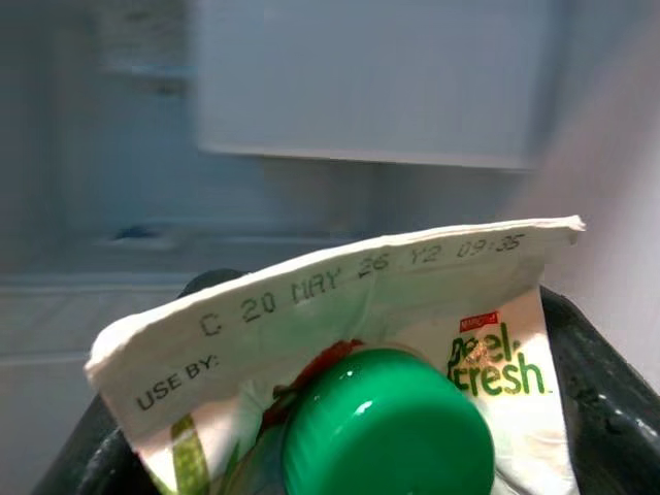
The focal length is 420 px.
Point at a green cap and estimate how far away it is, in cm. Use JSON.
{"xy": [386, 422], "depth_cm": 5.7}
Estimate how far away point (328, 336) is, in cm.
6.2
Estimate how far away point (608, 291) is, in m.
0.203
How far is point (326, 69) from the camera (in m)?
0.171
